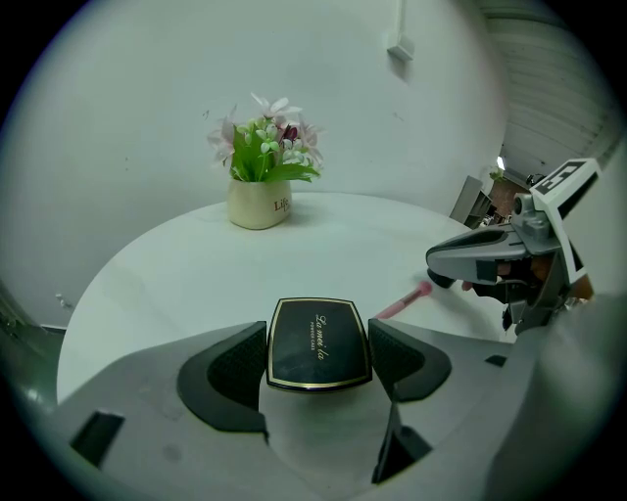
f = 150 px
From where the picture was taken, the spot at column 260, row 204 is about 9 inches away.
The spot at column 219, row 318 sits 5 inches from the camera.
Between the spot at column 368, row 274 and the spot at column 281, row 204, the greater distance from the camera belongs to the spot at column 281, row 204.
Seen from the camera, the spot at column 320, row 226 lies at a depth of 11 inches.
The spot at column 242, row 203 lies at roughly 8 inches from the camera.
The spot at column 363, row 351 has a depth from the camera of 3 inches.
